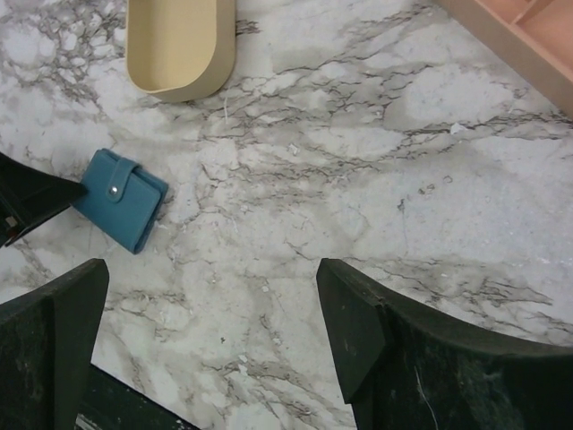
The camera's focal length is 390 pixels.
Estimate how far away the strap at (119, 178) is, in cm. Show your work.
Actual span ≈ 4.6 cm
Edge pixels: (110, 199), (129, 159)
Apparent span = √((129 − 110)² + (199 − 159)²) = 44 px
Distance from the camera = focal length × actual span / apparent span = 390 × 4.6 / 44 = 40.8 cm
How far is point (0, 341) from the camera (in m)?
0.08
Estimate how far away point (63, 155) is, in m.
0.47
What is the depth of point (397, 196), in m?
0.29
